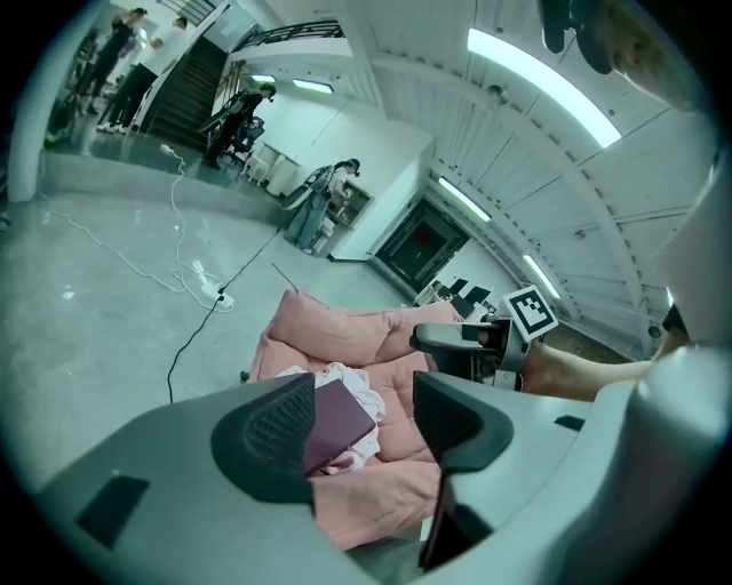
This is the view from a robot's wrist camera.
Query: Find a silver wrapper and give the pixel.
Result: I don't see a silver wrapper.
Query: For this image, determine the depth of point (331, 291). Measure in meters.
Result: 2.33 meters.
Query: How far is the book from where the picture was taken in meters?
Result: It's 0.36 meters away.
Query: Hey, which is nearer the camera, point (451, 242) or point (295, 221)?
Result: Point (295, 221), by the look of it.
